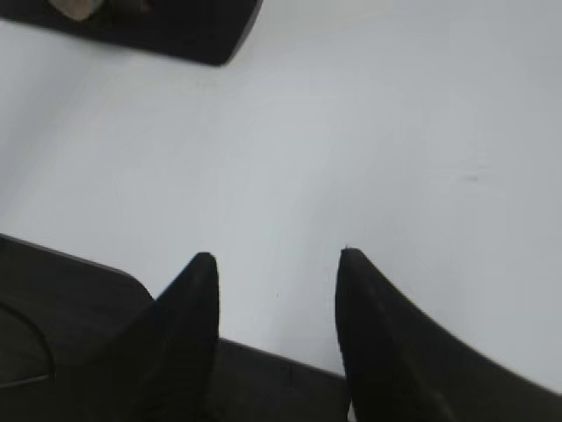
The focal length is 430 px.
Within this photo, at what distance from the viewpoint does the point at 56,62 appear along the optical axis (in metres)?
0.417

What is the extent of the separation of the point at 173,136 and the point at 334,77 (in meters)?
0.157

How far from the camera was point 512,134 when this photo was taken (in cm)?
37.3

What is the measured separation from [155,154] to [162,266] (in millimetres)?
101

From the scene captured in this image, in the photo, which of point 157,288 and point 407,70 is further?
point 407,70

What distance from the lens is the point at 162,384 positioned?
2.58 inches

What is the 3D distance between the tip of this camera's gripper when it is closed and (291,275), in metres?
0.204

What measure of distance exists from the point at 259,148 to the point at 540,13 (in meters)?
0.317

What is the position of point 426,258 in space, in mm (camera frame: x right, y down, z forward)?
(108, 47, 326)

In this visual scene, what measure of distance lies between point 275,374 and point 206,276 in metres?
0.220

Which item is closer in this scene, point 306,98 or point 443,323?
point 443,323

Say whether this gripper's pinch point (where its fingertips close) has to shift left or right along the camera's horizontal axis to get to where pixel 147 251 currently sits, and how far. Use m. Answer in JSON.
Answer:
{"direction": "left", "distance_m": 0.103}

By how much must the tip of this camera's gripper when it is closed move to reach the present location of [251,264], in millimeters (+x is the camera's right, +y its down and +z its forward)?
(-23, 27, 205)

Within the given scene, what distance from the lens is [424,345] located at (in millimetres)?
75

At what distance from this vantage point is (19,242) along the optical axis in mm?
338

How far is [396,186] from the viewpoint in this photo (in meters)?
0.353

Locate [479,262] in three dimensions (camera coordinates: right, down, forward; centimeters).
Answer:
(14.6, 5.0, 32.4)

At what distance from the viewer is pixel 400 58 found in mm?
411

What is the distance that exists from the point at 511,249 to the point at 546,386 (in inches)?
3.74

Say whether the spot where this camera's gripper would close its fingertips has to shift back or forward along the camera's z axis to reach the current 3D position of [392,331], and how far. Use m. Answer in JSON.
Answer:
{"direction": "back", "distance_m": 0.041}

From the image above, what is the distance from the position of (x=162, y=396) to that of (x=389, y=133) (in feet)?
1.114

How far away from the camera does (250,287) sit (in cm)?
31.9

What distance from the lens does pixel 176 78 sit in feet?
1.330

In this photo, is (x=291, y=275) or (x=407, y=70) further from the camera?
(x=407, y=70)

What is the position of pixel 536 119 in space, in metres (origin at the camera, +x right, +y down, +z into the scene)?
(0.221, -0.066, 0.379)
